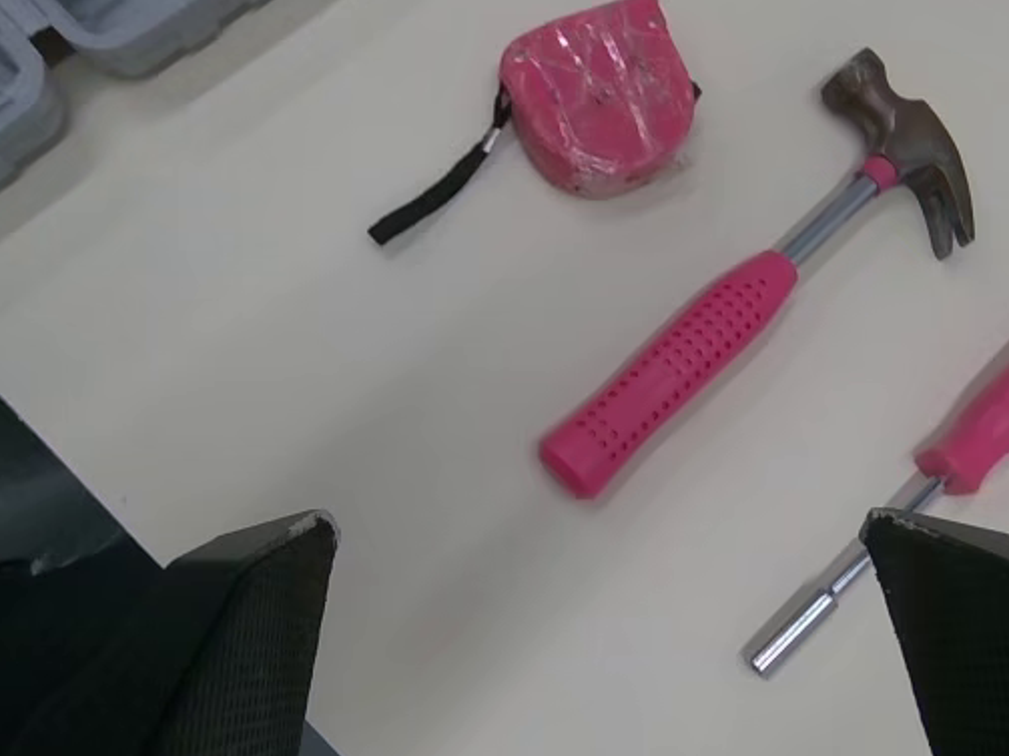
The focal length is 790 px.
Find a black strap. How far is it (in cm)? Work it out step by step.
Pixel: (444, 191)
Edge pixels: (382, 245), (510, 107)
Size in pixels = √((510 - 382)² + (245 - 107)²) = 188 px
True size ≈ 6.3 cm
Distance from the camera = focal length · true size / size in pixels = 790 · 6.3 / 188 = 26.5 cm
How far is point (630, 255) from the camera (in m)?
0.258
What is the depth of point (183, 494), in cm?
23.3
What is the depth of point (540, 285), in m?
0.253
